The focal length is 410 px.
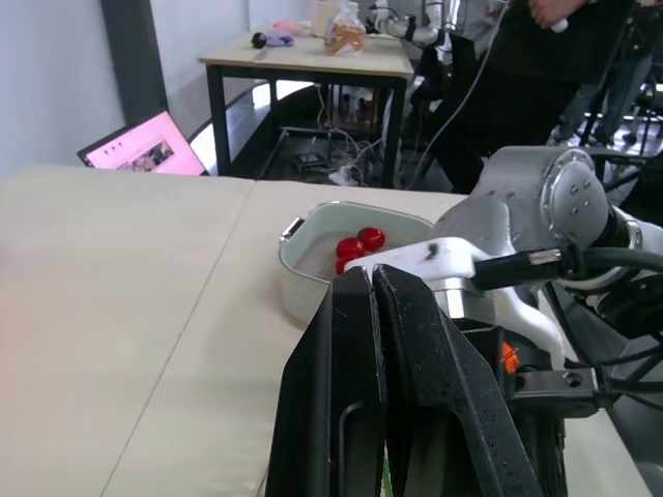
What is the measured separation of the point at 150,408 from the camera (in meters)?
0.329

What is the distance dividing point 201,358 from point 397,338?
345 mm

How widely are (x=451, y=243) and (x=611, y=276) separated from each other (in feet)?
0.543

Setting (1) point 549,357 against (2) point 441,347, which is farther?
(1) point 549,357

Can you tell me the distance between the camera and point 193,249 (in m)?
0.512

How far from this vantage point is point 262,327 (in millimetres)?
409

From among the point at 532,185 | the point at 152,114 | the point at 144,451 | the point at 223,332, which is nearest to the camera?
the point at 532,185

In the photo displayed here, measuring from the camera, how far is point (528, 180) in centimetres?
22.2

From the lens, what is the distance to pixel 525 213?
0.218 metres

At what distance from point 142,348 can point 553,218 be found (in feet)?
1.167

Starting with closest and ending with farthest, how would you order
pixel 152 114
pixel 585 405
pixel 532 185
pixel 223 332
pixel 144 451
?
pixel 585 405
pixel 532 185
pixel 144 451
pixel 223 332
pixel 152 114

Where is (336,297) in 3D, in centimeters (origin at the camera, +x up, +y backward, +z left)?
(-1.0, -7.7, 0.0)

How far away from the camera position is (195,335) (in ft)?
1.295

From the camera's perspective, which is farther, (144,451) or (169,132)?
(169,132)

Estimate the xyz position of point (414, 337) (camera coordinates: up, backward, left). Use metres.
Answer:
(-0.015, -0.066, -0.013)

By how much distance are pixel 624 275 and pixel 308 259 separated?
0.286 meters

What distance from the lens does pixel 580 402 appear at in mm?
139

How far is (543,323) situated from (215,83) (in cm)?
155.6

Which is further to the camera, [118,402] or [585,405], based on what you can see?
[118,402]

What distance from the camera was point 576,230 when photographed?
228 millimetres

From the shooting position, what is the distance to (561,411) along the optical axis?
0.144 meters

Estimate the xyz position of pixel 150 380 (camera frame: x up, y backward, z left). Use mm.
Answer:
(-116, -351, 159)

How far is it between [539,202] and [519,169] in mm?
26
